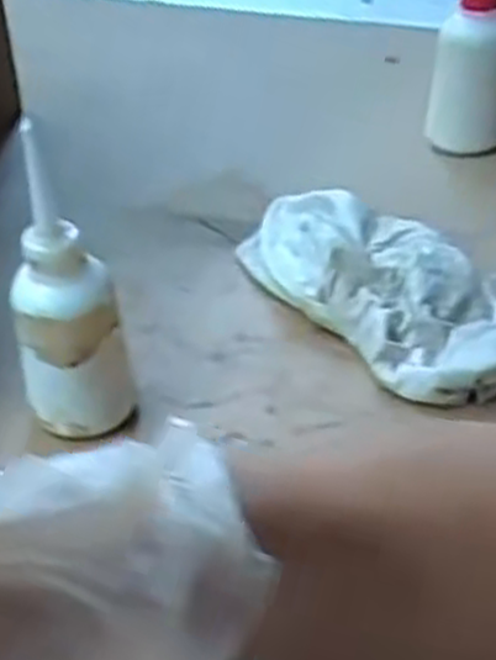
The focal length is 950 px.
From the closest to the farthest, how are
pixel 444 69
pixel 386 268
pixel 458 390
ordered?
1. pixel 458 390
2. pixel 386 268
3. pixel 444 69

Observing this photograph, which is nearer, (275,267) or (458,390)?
(458,390)

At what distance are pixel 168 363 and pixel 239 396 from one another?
0.05 meters

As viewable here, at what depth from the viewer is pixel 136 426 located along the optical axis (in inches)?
21.78

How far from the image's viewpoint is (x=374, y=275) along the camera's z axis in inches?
23.39

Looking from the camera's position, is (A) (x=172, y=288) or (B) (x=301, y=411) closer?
(B) (x=301, y=411)

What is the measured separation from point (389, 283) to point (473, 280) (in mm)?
53

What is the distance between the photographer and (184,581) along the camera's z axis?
7.02 inches

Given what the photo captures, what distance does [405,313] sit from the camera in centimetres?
57.9

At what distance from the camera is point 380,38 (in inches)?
38.96

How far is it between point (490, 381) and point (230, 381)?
0.15 metres

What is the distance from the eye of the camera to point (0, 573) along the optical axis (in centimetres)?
14.7

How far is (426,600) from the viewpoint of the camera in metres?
0.24

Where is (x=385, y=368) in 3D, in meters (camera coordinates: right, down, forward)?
(0.079, 0.023, 0.559)

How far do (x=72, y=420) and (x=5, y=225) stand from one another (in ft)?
0.62

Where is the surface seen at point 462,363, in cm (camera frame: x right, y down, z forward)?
(11.7, 2.0, 53.2)

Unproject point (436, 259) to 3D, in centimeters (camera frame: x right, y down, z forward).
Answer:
(11.2, -4.0, 59.4)

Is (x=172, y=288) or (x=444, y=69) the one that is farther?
(x=444, y=69)

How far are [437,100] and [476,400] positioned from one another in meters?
0.31

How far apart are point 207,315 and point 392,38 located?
478 millimetres

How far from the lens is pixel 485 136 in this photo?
0.80 meters

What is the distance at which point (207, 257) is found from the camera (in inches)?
26.83

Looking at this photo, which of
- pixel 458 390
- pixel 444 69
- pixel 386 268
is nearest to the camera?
pixel 458 390
